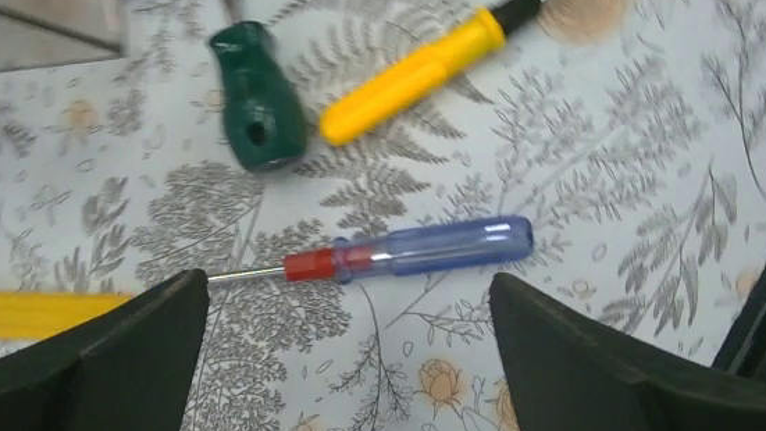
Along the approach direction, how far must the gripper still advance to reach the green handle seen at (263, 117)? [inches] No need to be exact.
About 3 in.
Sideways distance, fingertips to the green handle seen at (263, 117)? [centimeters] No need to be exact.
3 cm left.
